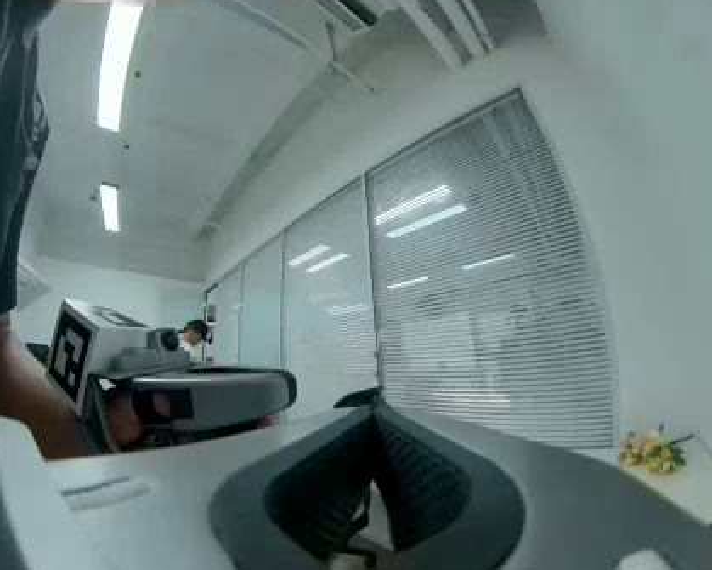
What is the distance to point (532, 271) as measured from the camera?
3.140ft

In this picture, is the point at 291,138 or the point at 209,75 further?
the point at 291,138

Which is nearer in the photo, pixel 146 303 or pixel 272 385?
pixel 272 385

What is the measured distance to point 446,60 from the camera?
1269 millimetres

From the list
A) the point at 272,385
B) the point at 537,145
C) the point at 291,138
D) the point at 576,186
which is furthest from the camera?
the point at 291,138

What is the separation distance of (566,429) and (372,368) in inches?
40.65

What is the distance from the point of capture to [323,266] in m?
1.981

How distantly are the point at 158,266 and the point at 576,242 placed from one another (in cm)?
564.6

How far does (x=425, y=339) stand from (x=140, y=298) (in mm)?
4950

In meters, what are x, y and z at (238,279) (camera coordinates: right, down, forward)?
(-1.583, -0.063, 3.329)

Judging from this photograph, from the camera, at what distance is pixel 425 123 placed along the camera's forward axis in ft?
4.762

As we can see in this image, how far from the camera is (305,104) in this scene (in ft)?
8.025

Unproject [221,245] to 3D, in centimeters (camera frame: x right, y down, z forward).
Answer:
(-231.5, -65.9, 415.4)

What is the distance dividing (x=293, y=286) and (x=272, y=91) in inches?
76.88

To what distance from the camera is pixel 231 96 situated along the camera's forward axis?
212.2 cm

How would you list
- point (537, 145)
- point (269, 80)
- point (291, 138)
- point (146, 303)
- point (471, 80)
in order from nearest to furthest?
1. point (537, 145)
2. point (471, 80)
3. point (269, 80)
4. point (291, 138)
5. point (146, 303)

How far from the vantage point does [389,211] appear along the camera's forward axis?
1584 mm

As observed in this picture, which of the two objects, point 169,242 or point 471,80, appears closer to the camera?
point 471,80

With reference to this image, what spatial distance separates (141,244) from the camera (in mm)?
3962

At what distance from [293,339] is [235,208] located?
9.354 ft

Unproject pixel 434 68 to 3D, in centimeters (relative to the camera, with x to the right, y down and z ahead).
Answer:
(54.1, -155.2, 145.5)

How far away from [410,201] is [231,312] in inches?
114.12

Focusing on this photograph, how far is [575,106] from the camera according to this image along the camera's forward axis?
82.3 centimetres
